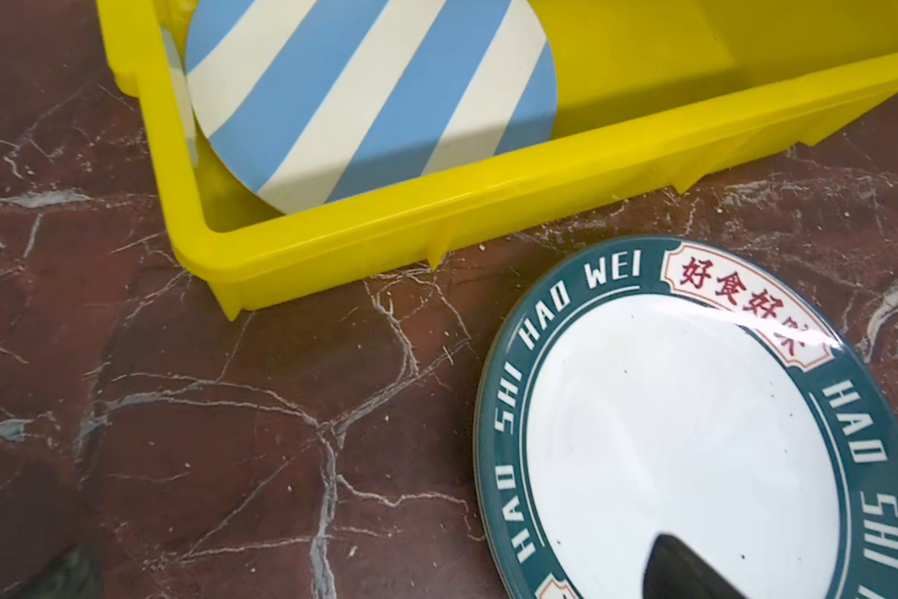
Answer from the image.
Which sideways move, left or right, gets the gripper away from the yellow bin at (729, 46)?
Left
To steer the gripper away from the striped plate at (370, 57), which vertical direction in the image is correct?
Down
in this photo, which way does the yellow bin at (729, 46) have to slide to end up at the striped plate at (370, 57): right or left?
Left
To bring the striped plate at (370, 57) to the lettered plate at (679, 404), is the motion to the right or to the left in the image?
Right
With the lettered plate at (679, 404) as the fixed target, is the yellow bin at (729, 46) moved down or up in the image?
Down
